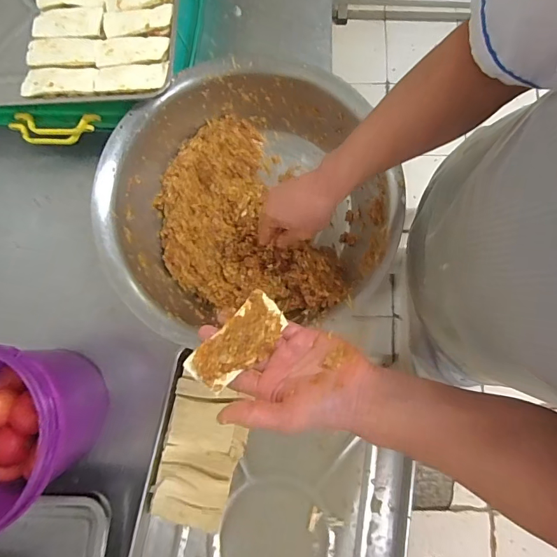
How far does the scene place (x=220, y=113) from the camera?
746mm

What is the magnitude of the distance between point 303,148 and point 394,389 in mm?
510

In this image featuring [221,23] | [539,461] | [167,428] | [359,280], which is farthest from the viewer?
[221,23]

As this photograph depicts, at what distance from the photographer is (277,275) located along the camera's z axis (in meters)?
0.68

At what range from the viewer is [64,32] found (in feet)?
2.23

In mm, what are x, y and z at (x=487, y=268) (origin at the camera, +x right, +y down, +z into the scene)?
(217, -12, 409)

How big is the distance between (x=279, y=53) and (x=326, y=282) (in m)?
0.49

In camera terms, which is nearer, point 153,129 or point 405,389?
point 405,389

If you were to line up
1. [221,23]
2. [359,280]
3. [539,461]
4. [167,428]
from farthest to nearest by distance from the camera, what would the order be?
1. [221,23]
2. [167,428]
3. [359,280]
4. [539,461]

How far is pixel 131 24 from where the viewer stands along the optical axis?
66.9 centimetres

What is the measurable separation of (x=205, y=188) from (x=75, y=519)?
54.4 centimetres

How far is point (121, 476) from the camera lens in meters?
0.80

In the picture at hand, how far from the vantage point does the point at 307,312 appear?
69.3cm

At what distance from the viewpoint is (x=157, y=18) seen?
66.1cm

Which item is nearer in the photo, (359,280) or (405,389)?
(405,389)

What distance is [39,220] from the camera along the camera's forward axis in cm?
83.3

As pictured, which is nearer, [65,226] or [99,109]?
[99,109]

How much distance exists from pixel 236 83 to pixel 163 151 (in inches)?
6.98

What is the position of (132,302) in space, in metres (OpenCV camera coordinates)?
(-0.206, 0.024, 0.657)

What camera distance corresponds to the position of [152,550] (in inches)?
30.50

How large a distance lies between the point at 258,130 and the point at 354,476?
24.95 inches

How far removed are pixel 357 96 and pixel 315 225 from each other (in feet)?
0.84

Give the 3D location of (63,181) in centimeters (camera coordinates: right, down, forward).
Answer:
(-40.0, -19.5, 83.4)
